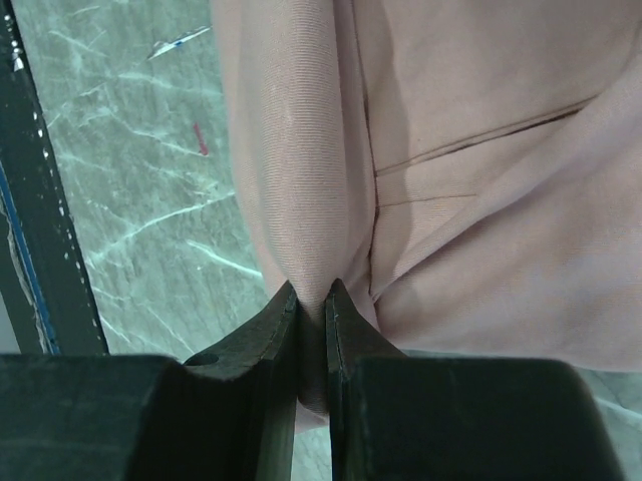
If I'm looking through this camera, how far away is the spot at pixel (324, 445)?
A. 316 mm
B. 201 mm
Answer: B
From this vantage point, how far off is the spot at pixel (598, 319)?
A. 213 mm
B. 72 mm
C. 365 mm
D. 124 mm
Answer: D
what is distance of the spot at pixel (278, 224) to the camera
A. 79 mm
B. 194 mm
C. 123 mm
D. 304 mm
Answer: C
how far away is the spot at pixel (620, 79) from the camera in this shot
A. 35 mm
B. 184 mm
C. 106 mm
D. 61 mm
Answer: C
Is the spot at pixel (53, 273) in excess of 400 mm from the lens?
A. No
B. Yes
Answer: A
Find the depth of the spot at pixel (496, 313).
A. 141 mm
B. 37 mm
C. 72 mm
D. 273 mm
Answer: A
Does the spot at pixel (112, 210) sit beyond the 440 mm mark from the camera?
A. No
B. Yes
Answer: A
